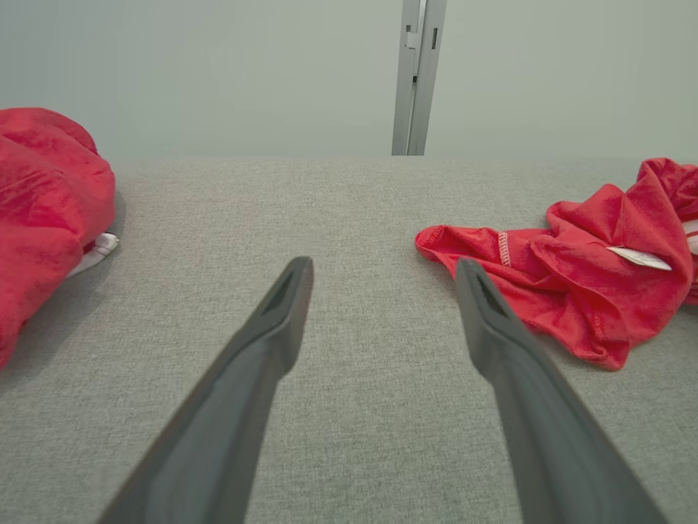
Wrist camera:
In terms of distance to the camera, between the spot at (553, 110) and the spot at (387, 476) the larger belongs to the spot at (553, 110).
In camera coordinates, the spot at (502, 164) has a depth of seventeen inches.
Measured from the camera, the spot at (99, 269) is eleven inches away.
Of the spot at (179, 109) and the spot at (614, 359), the more remote from the camera is the spot at (179, 109).
